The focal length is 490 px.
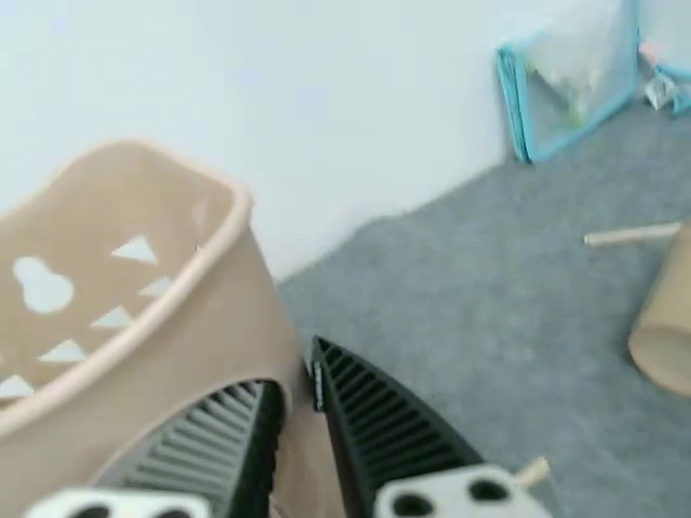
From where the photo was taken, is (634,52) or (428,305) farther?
(634,52)

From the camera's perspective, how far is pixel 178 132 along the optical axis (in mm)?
372

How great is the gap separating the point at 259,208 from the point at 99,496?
0.364 meters

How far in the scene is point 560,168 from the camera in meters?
0.479

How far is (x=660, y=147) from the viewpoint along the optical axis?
0.474 meters

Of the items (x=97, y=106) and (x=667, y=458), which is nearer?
(x=667, y=458)

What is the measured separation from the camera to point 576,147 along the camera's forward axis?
50.8 cm

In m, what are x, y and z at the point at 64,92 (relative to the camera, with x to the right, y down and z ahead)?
(-0.188, -0.112, 0.328)

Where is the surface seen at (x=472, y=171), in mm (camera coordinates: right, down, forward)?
(140, -98, 536)

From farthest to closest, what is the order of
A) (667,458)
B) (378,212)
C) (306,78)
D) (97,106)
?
(378,212) > (306,78) > (97,106) > (667,458)

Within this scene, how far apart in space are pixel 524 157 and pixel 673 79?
0.202 meters

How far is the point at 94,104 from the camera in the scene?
0.339 metres

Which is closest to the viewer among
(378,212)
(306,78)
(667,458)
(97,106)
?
(667,458)

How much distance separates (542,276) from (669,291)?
9.2cm

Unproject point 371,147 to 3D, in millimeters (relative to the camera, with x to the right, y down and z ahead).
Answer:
(26, -107, 462)

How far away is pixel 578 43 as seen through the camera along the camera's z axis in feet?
1.706

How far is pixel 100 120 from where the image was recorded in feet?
1.130

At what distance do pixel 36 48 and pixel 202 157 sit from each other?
12.6 centimetres

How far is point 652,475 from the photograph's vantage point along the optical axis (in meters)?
0.240

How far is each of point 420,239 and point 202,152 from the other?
19.8 cm

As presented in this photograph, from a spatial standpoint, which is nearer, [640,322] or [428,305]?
[640,322]

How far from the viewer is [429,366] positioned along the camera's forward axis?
32.1cm

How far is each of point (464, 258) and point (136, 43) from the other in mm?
290
